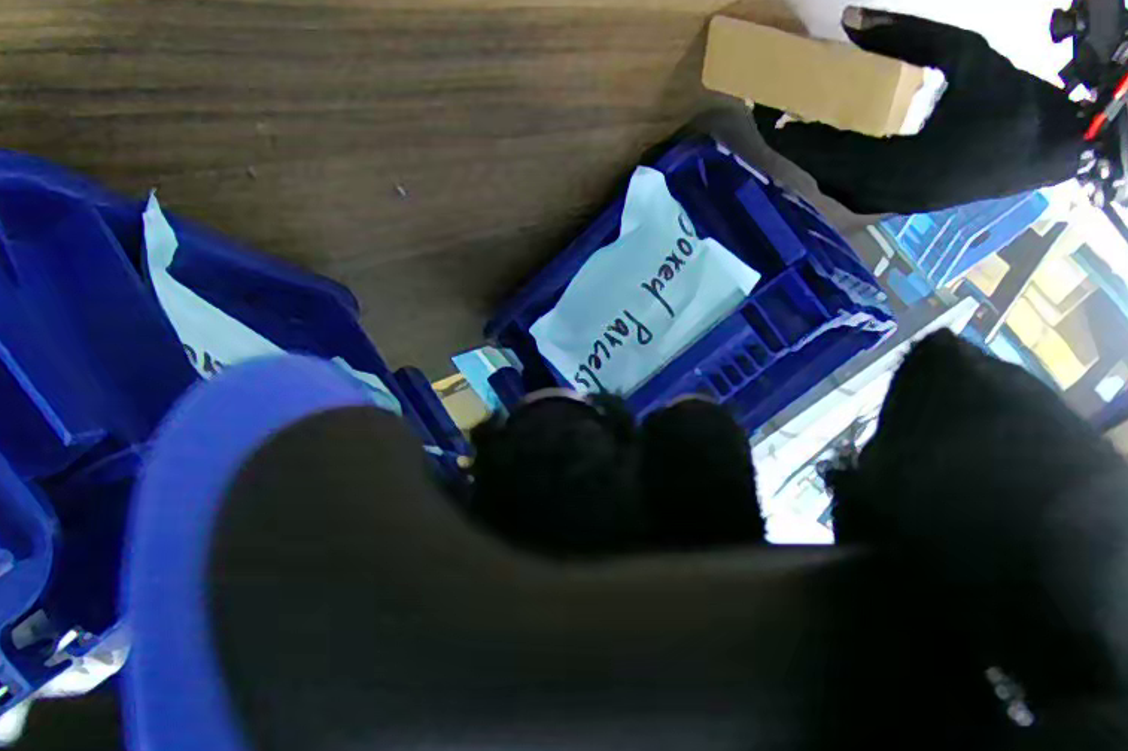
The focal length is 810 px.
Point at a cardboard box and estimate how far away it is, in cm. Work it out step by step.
Location: (835, 84)
Endpoints: (706, 54), (932, 106)
Size in the image = √((932 - 706)² + (106 - 54)²) = 232 px
Actual size ≈ 11.9 cm
Depth = focal length × actual size / size in the image = 810 × 11.9 / 232 = 41.5 cm
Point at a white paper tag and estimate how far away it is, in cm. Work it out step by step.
Location: (663, 282)
Endpoints: (555, 368), (696, 229)
Size in the image = √((696 - 555)² + (368 - 229)²) = 198 px
Actual size ≈ 12.5 cm
Depth = focal length × actual size / size in the image = 810 × 12.5 / 198 = 51.1 cm
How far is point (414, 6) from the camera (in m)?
0.283
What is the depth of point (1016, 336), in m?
1.085
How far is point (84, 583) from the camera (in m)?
0.187
